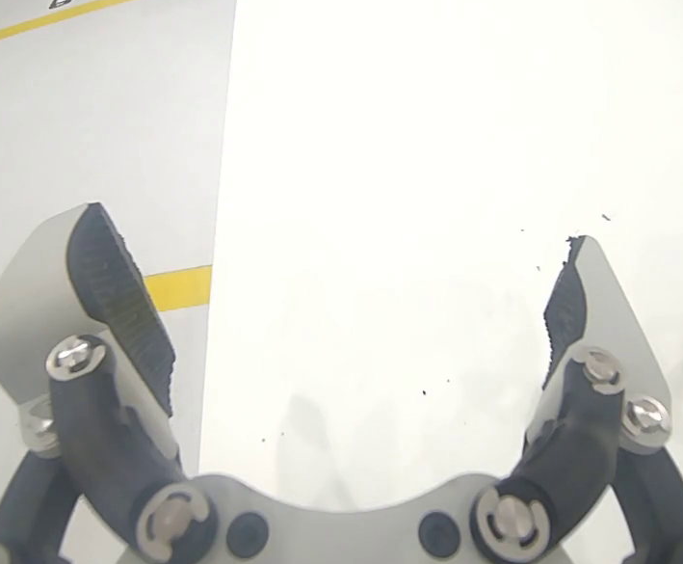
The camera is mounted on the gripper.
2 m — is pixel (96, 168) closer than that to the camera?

Yes.

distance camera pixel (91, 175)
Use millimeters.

1368 mm.

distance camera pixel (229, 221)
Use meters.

0.294 m.

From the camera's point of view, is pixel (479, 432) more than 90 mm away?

Yes.

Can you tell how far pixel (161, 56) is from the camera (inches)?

62.5 in.

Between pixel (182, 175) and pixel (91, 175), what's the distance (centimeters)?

32.4 cm.

